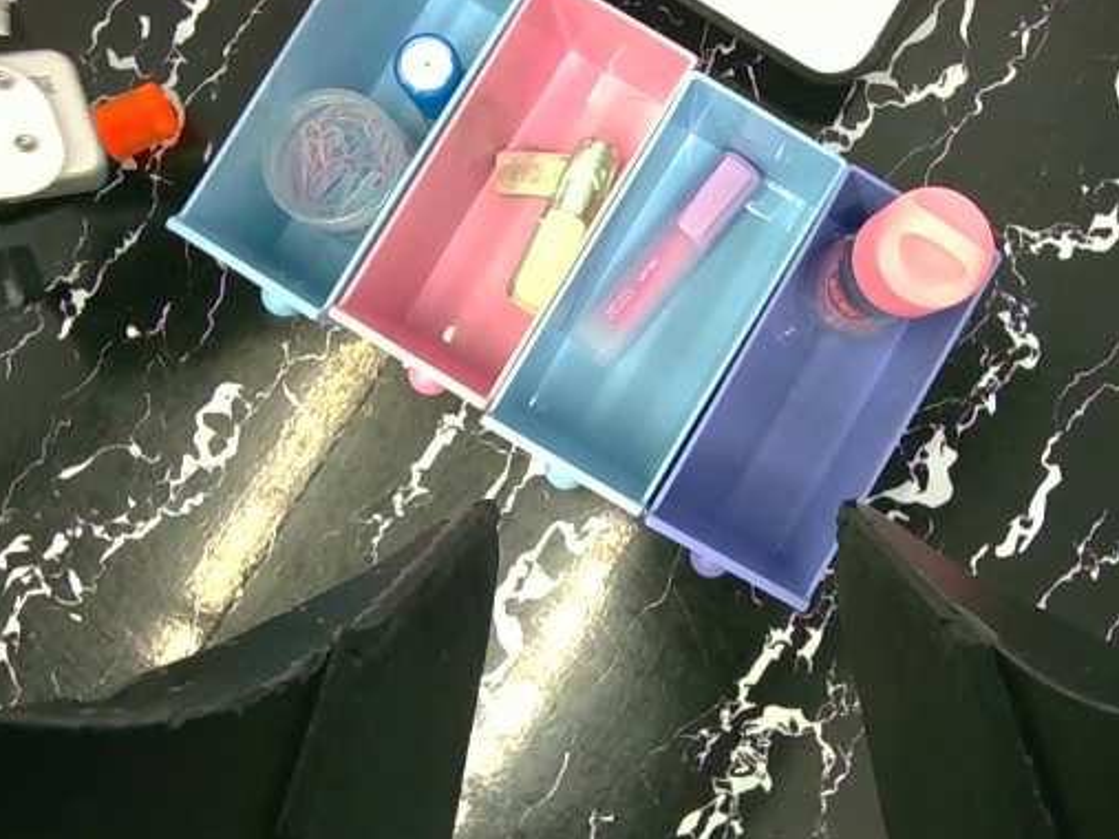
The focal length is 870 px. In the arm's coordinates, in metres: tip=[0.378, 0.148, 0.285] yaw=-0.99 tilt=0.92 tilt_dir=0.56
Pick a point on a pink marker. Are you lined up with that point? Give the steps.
Pink marker: pixel (674, 248)
Going straight down, the gripper lands at: (658, 485)
Offset right in the picture ~ 0.009 m
Offset up in the picture ~ 0.109 m
Picture right, in the arm's axes = (cos(yaw), sin(yaw)) = (cos(-0.99), sin(-0.99)) = (0.549, -0.836)
Picture up, in the arm's axes = (-sin(yaw), cos(yaw)) = (0.836, 0.549)
Move = offset right * picture right + offset up * picture up = 0.009 * (0.549, -0.836) + 0.109 * (0.836, 0.549) = (0.096, 0.052) m
New position = tip + move = (0.378, 0.148) + (0.096, 0.052) = (0.474, 0.200) m
Distance to move = sqrt(0.096**2 + 0.052**2) = 0.109 m
Lined up (within 0.02 m)? 0.109 >= 0.02, so no
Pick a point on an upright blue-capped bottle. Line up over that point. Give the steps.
Upright blue-capped bottle: pixel (424, 65)
Going straight down, the gripper lands at: (658, 485)
Offset right in the picture ~ -0.094 m
Offset up in the picture ~ 0.173 m
Picture right, in the arm's axes = (cos(yaw), sin(yaw)) = (cos(-0.99), sin(-0.99)) = (0.549, -0.836)
Picture up, in the arm's axes = (-sin(yaw), cos(yaw)) = (0.836, 0.549)
Move = offset right * picture right + offset up * picture up = -0.094 * (0.549, -0.836) + 0.173 * (0.836, 0.549) = (0.093, 0.174) m
New position = tip + move = (0.378, 0.148) + (0.093, 0.174) = (0.471, 0.322) m
Distance to move = sqrt(0.093**2 + 0.174**2) = 0.197 m
Lined up to begin with (within 0.02 m)? 0.197 >= 0.02, so no
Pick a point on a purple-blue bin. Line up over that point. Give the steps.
Purple-blue bin: pixel (784, 455)
Going straight down, the gripper lands at: (658, 485)
Offset right in the picture ~ 0.061 m
Offset up in the picture ~ 0.011 m
Picture right, in the arm's axes = (cos(yaw), sin(yaw)) = (cos(-0.99), sin(-0.99)) = (0.549, -0.836)
Picture up, in the arm's axes = (-sin(yaw), cos(yaw)) = (0.836, 0.549)
Move = offset right * picture right + offset up * picture up = 0.061 * (0.549, -0.836) + 0.011 * (0.836, 0.549) = (0.043, -0.045) m
New position = tip + move = (0.378, 0.148) + (0.043, -0.045) = (0.421, 0.103) m
Distance to move = sqrt(0.043**2 + (-0.045)**2) = 0.062 m
Lined up to begin with (within 0.02 m)? 0.062 >= 0.02, so no
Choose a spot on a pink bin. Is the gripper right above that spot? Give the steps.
Pink bin: pixel (585, 71)
Going straight down, the gripper lands at: (658, 485)
Offset right in the picture ~ -0.033 m
Offset up in the picture ~ 0.198 m
Picture right, in the arm's axes = (cos(yaw), sin(yaw)) = (cos(-0.99), sin(-0.99)) = (0.549, -0.836)
Picture up, in the arm's axes = (-sin(yaw), cos(yaw)) = (0.836, 0.549)
Move = offset right * picture right + offset up * picture up = -0.033 * (0.549, -0.836) + 0.198 * (0.836, 0.549) = (0.147, 0.136) m
New position = tip + move = (0.378, 0.148) + (0.147, 0.136) = (0.525, 0.284) m
Distance to move = sqrt(0.147**2 + 0.136**2) = 0.200 m
Lined up (within 0.02 m)? 0.200 >= 0.02, so no
